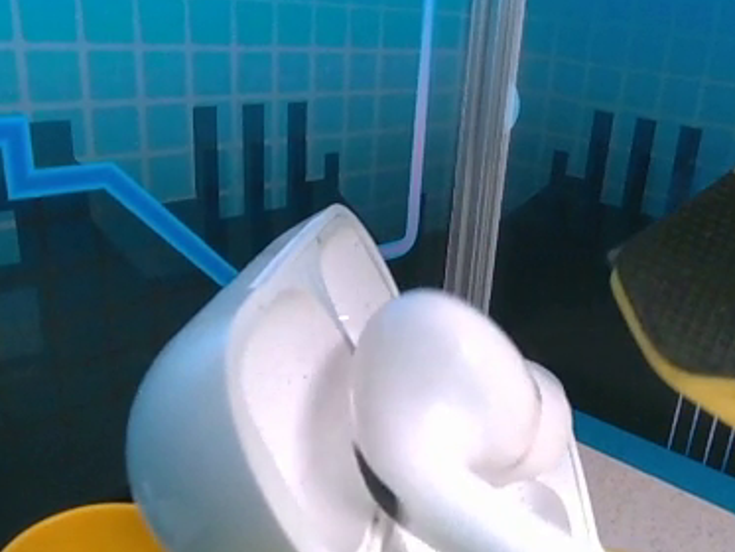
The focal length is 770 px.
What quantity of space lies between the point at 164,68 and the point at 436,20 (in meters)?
0.280

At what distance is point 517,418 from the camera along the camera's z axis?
61 mm

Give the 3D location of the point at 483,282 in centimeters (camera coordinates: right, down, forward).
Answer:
(12.7, 0.8, 82.4)

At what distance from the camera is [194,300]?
0.613 meters

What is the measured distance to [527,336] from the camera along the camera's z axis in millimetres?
815

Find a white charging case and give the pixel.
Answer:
(247,434)

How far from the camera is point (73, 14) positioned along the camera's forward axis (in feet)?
1.624

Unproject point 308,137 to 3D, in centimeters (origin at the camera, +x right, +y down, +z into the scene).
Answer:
(-4.7, -11.4, 64.9)

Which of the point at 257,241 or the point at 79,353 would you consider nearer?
the point at 79,353

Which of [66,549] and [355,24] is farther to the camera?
[355,24]

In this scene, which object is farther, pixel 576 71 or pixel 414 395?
pixel 576 71

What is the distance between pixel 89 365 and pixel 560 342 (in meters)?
0.456

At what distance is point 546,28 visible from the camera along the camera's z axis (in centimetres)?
72.5

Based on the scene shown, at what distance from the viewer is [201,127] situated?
0.578m

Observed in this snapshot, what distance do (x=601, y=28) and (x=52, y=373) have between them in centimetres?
53.6

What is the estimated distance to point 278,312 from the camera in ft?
0.218

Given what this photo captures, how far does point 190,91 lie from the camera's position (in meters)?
0.562

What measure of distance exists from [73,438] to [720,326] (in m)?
0.565
